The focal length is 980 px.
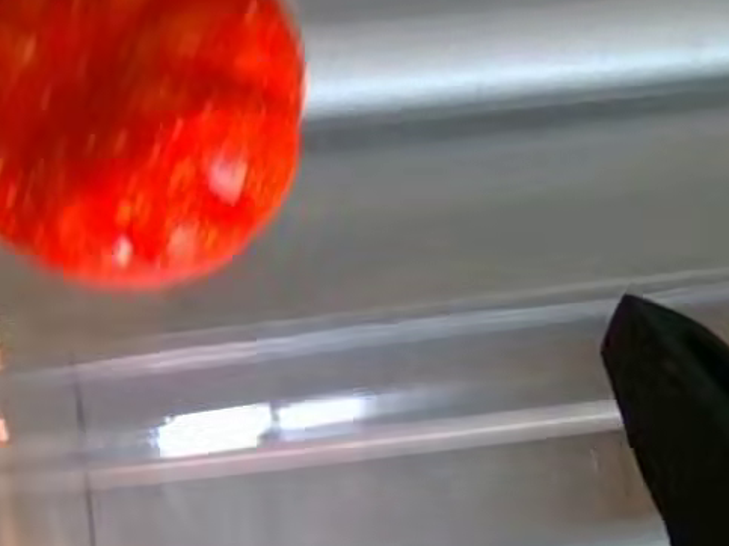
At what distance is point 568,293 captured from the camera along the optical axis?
0.335 m

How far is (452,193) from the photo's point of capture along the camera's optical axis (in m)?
0.332

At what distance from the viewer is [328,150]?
12.83 inches

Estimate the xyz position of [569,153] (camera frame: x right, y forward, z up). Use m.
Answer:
(0.063, 0.343, 0.038)

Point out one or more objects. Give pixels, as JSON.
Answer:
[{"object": "round glossy red fruit", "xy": [119, 85]}]

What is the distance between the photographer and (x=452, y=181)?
1.091ft

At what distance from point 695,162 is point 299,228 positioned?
0.430 feet

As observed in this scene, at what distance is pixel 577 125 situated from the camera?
345mm

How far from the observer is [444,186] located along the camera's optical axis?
0.332 m

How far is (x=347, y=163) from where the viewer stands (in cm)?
32.6

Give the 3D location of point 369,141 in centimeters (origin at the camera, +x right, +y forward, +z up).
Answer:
(0.0, 33.0, 4.2)

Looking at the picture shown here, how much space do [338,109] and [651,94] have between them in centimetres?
10.2

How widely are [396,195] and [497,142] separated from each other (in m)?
0.038

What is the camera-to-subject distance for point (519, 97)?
0.337 meters
